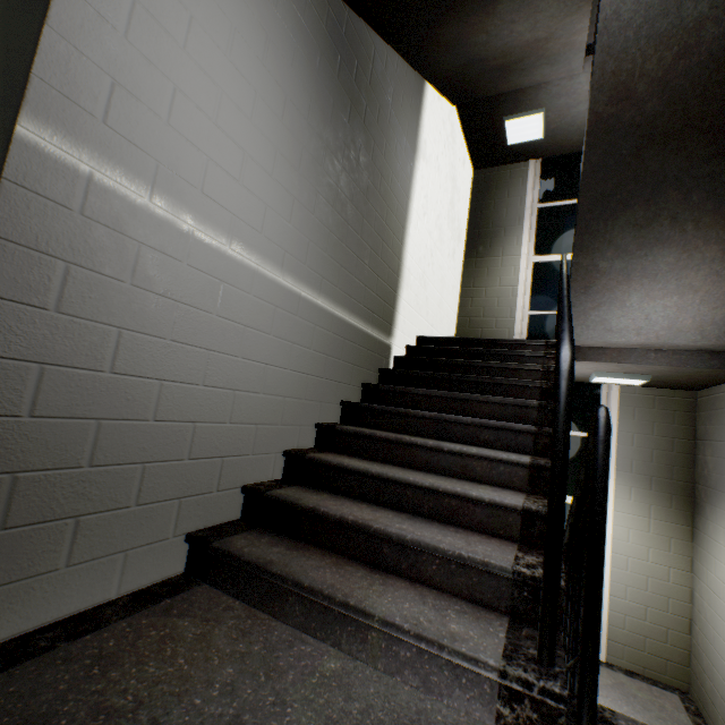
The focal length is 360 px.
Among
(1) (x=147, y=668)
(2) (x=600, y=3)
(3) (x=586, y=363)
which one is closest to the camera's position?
(1) (x=147, y=668)

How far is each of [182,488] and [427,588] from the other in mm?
1118

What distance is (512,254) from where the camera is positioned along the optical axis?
5.68m

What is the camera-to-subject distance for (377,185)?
122 inches

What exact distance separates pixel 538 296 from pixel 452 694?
5.50 meters

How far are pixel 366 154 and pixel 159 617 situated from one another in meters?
3.11

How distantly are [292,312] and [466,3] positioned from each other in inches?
103

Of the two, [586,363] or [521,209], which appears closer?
[586,363]

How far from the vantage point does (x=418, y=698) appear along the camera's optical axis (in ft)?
3.60

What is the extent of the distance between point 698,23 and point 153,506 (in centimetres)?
331

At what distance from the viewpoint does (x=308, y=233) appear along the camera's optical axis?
229 cm

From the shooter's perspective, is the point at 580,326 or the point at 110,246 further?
the point at 580,326

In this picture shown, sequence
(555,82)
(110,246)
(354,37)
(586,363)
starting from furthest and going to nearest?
(555,82), (586,363), (354,37), (110,246)

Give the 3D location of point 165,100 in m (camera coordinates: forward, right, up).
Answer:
(1.42, -0.77, 1.03)

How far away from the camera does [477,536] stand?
5.27 ft

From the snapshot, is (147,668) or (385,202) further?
(385,202)

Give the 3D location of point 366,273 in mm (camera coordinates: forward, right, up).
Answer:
(3018, 33, 740)

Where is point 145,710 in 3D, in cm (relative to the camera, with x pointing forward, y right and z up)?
(93, -56, -89)

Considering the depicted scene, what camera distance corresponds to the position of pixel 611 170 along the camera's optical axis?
2291mm

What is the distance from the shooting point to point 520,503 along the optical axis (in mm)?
1602

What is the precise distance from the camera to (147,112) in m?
1.37

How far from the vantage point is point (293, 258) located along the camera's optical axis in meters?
2.18

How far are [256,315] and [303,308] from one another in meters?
0.41
